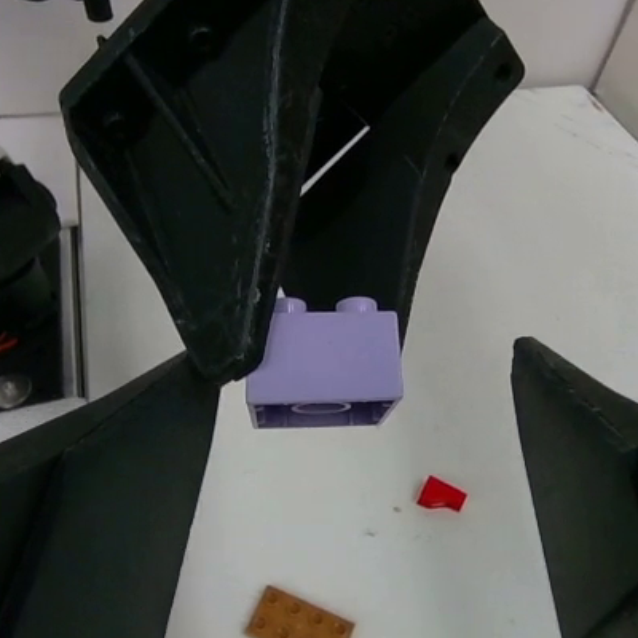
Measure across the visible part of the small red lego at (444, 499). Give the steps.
Real span ≈ 3.4 cm
Edges: (422, 488), (461, 508)
Apparent span = √((461 - 422)² + (508 - 488)²) = 44 px
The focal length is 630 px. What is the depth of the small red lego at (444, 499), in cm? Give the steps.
Depth = focal length × real span / apparent span = 630 × 3.4 / 44 = 48.7 cm
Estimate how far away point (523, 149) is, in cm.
80.5
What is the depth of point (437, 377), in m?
0.552
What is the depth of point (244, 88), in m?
0.143
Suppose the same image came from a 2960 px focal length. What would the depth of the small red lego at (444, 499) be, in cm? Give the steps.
Depth = focal length × real span / apparent span = 2960 × 3.4 / 44 = 228.7 cm
